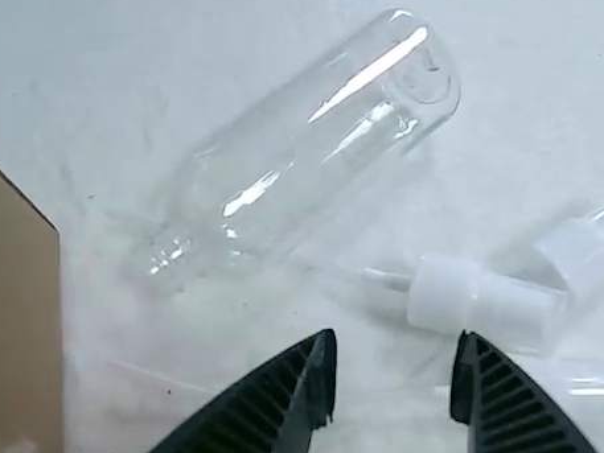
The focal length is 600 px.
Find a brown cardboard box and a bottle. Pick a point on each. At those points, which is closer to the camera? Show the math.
Brown cardboard box: at (0, 441), depth ≈ 14.2 cm
Bottle: at (253, 188), depth ≈ 21.2 cm
Comparison: 14.2 < 21.2
Closer to the camera: brown cardboard box
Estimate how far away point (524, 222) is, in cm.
20.4
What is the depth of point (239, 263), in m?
0.202
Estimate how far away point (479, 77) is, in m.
0.227
